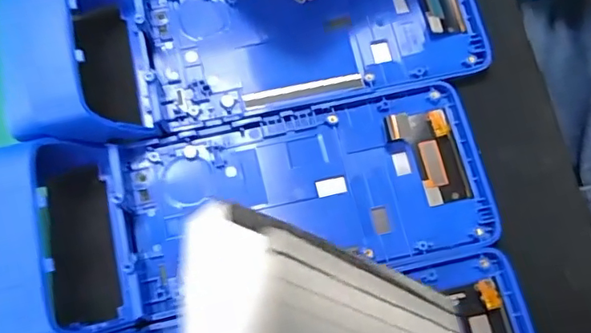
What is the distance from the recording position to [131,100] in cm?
27.5

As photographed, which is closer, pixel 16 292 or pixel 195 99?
pixel 16 292

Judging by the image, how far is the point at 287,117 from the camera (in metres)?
0.26

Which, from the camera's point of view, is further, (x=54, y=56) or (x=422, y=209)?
(x=422, y=209)

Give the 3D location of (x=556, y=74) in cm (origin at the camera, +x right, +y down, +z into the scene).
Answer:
(19.0, -6.8, 40.2)

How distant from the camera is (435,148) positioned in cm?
25.6

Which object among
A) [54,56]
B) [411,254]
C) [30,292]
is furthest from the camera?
[411,254]

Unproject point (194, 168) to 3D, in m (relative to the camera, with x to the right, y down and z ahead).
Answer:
(-0.048, 0.001, 0.247)

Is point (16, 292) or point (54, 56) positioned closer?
point (16, 292)

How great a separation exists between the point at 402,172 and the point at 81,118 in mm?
145

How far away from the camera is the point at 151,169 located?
0.24m

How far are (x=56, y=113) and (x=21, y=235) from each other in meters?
0.05

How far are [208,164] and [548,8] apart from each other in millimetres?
312

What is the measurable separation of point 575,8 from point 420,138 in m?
0.22

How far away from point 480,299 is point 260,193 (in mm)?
107

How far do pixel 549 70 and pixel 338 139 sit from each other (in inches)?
9.18

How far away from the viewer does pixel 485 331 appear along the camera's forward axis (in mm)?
237

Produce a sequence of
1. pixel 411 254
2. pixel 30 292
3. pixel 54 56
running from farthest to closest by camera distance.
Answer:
pixel 411 254, pixel 54 56, pixel 30 292

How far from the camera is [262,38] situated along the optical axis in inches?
10.47

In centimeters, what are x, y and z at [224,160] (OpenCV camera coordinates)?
(-3.3, -0.3, 24.9)

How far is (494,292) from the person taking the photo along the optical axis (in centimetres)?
24.3

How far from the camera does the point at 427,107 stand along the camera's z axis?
0.857ft

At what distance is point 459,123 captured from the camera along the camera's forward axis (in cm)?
26.1
